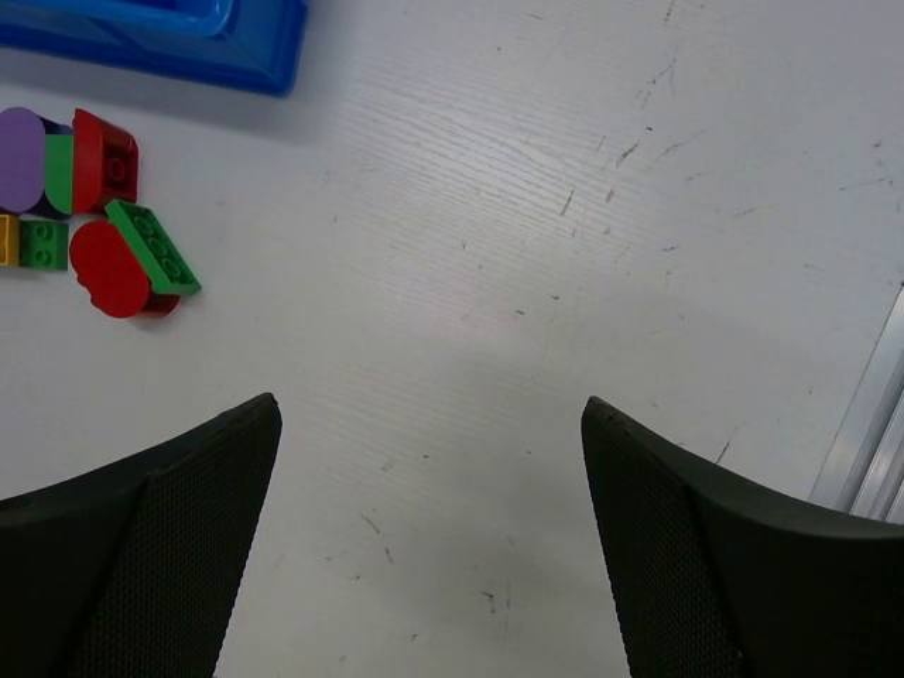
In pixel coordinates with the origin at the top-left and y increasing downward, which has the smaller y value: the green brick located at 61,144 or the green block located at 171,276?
the green brick
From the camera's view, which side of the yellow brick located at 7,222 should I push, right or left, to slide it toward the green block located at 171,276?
left
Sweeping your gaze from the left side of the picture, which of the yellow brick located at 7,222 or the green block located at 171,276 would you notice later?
the green block
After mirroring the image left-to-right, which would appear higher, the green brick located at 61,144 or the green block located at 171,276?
the green brick
